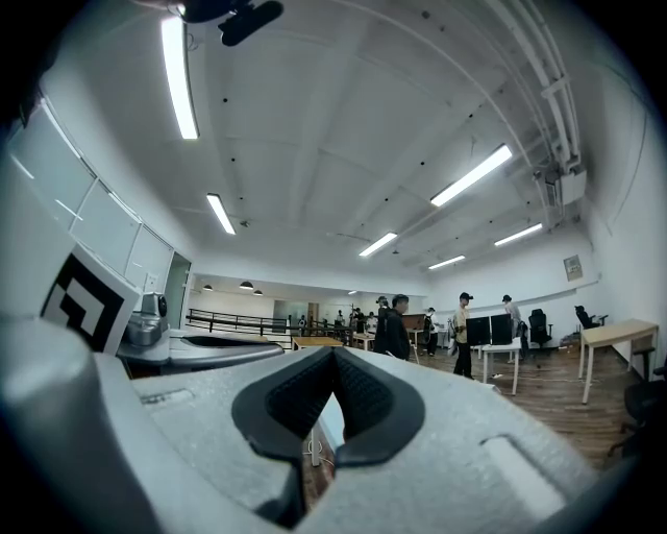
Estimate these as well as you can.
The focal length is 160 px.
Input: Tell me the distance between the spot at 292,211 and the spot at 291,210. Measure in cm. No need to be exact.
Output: They're about 3cm apart.
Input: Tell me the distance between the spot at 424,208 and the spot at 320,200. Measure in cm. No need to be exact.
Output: They're about 227cm apart.
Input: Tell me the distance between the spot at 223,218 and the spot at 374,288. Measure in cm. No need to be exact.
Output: They're about 447cm apart.
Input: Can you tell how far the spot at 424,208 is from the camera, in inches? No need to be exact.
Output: About 119in from the camera.
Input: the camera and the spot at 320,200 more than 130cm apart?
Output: Yep.
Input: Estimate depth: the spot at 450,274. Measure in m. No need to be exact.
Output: It's about 4.95m away.
